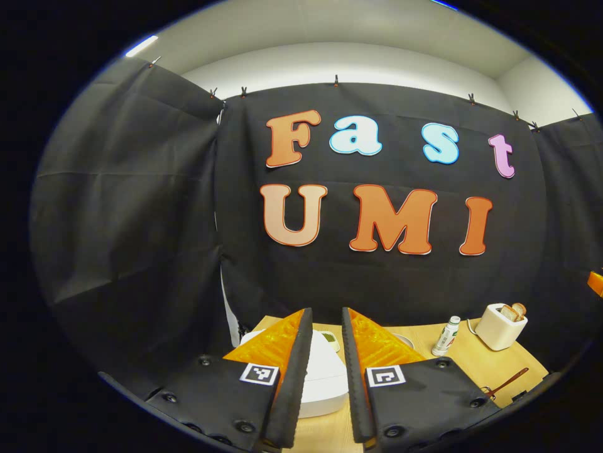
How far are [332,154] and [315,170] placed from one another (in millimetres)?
111

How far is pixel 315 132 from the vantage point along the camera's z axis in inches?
33.31

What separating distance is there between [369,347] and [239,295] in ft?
3.70

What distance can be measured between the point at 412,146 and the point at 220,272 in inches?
47.93

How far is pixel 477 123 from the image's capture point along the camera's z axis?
58.6 cm

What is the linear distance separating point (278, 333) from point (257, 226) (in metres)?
0.93

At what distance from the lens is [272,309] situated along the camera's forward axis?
40.58 inches

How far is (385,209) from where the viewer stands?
77.0 centimetres

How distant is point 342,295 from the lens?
2.847 feet

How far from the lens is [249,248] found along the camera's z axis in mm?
1026

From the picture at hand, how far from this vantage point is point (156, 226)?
0.66 meters

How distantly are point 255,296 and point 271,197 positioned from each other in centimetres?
62.9

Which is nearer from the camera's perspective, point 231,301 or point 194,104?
point 194,104

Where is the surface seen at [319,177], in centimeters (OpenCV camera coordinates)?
(7.5, -24.2, 85.3)

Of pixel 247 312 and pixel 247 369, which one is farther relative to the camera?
pixel 247 312

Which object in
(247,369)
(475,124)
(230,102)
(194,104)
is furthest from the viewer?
(230,102)

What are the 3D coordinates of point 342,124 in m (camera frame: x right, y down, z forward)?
(0.172, -0.532, 0.804)

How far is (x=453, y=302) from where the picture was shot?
27.27 inches

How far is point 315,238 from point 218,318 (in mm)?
777

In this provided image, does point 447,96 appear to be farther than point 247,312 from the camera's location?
No

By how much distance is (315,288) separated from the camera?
91.1cm

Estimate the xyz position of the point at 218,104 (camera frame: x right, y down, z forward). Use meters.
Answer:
(-0.533, -0.826, 0.928)

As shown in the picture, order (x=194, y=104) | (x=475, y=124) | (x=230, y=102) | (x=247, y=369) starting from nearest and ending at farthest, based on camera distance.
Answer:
(x=247, y=369)
(x=475, y=124)
(x=194, y=104)
(x=230, y=102)
